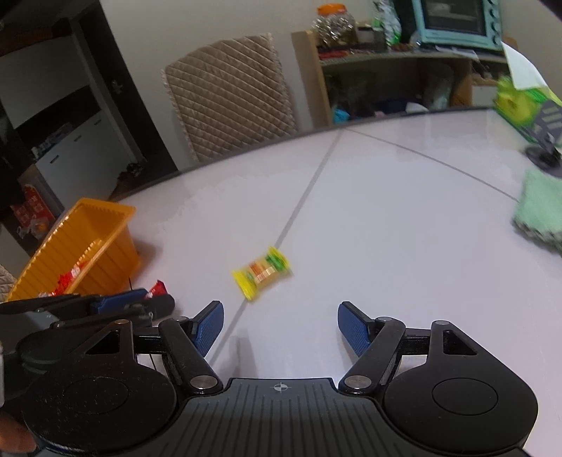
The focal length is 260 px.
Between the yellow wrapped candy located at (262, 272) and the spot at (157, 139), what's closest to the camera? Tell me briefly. I'd say the yellow wrapped candy located at (262, 272).
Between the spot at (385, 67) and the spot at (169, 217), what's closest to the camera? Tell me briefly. I'd say the spot at (169, 217).
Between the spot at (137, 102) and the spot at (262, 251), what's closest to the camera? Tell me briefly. I'd say the spot at (262, 251).
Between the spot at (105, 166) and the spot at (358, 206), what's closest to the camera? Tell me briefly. I'd say the spot at (358, 206).
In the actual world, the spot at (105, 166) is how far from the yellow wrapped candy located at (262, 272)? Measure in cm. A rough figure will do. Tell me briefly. Approximately 276 cm.
